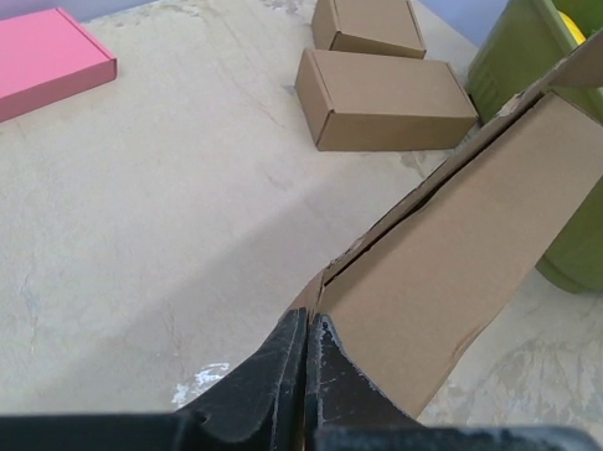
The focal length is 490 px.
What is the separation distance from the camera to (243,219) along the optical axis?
42.8 cm

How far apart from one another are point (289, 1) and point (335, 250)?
37.4 centimetres

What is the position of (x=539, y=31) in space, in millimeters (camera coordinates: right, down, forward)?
(241, -197, 477)

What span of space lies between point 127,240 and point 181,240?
0.135 ft

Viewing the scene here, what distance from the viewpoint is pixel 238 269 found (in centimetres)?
39.9

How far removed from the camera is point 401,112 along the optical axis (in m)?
0.491

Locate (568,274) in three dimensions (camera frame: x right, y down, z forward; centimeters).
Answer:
(26.9, 4.9, 46.5)

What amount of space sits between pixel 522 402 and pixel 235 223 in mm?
295

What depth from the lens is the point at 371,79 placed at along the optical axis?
0.505m

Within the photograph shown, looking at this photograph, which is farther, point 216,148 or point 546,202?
point 216,148

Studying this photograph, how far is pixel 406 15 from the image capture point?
0.579 m

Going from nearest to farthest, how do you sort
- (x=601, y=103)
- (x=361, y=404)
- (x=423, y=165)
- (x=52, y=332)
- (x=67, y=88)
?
(x=361, y=404) < (x=52, y=332) < (x=601, y=103) < (x=67, y=88) < (x=423, y=165)

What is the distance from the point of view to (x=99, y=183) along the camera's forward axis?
40.9cm

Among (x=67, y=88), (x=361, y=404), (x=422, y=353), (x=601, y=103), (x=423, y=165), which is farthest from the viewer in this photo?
(x=423, y=165)

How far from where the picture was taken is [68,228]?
1.248 ft

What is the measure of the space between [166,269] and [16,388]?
0.124 metres

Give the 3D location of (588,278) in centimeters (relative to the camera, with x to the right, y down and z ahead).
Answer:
(28.5, 5.2, 45.7)

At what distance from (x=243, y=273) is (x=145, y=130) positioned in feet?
0.544

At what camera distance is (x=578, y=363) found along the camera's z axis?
0.440 metres

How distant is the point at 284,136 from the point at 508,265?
334 mm

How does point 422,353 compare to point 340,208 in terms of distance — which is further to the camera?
point 340,208

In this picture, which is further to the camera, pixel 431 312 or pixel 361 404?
pixel 431 312

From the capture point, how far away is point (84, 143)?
427mm
